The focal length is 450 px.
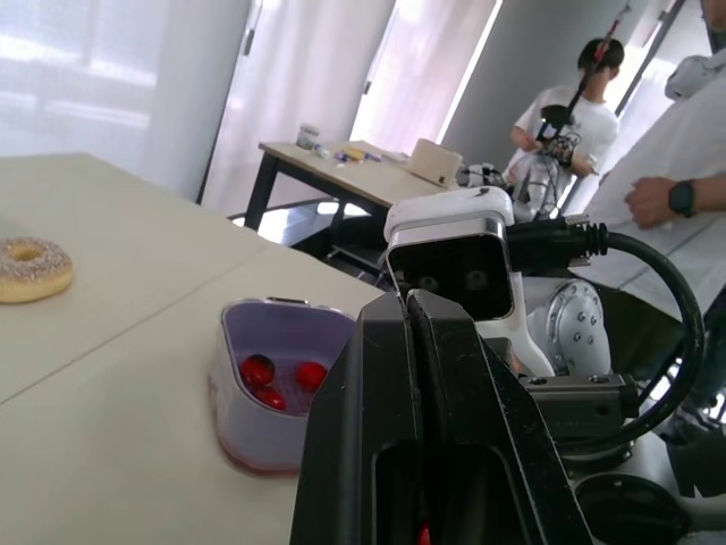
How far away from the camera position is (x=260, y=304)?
1.382 feet

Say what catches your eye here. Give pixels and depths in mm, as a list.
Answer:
- purple colander (272,324): 436 mm

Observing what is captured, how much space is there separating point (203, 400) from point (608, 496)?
11.90 inches

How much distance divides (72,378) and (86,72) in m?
0.761

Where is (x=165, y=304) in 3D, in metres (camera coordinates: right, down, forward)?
(-0.212, 0.033, 0.473)

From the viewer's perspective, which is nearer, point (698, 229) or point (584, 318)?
point (584, 318)

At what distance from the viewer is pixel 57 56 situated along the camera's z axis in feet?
2.613

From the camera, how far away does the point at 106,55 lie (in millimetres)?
883

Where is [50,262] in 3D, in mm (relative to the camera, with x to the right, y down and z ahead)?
(-300, -10, 422)

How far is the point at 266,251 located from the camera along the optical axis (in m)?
0.706

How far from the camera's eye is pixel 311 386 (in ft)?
1.369

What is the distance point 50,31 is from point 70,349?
693mm

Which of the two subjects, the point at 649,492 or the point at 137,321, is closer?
the point at 649,492

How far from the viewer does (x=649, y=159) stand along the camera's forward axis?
0.943 m

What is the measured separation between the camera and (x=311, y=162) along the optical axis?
1.407m

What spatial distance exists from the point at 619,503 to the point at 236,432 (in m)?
0.243

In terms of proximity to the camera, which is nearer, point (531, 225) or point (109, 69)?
point (531, 225)

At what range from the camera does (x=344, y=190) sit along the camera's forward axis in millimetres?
1368
